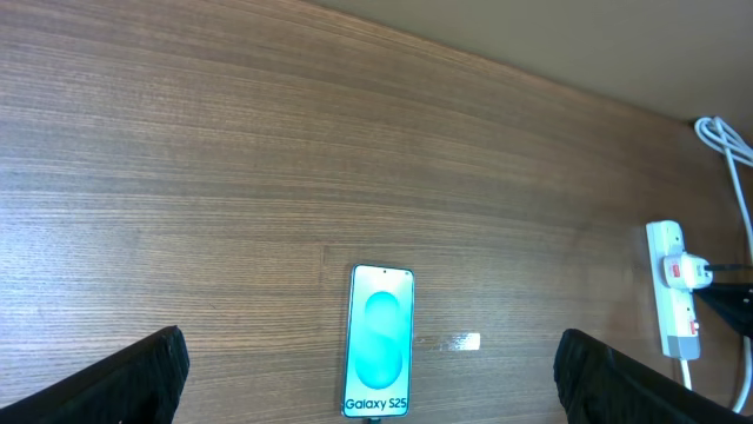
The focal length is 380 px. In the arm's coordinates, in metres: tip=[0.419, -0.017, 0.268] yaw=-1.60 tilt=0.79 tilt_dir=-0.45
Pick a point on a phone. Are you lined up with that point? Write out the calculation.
Phone: pixel (380, 319)
Spot straight below the gripper: (257, 320)
Gap right in the picture ≈ 0.119 m
Gap up in the picture ≈ 0.001 m
Picture right, in the arm's axes = (cos(yaw), sin(yaw)) = (cos(-1.60), sin(-1.60)) = (-0.029, -1.000)
Picture up, in the arm's axes = (-sin(yaw), cos(yaw)) = (1.000, -0.029)
Move = gap right · picture right + gap up · picture up = 0.119 · (-0.029, -1.000) + 0.001 · (1.000, -0.029) = (-0.002, -0.119) m
New position = tip + move = (0.419, -0.017) + (-0.002, -0.119) = (0.417, -0.136) m
Length of the move = √((-0.002)² + (-0.119)²) = 0.119 m
Lined up (within 0.02 m)? 0.119 ≥ 0.02, so no
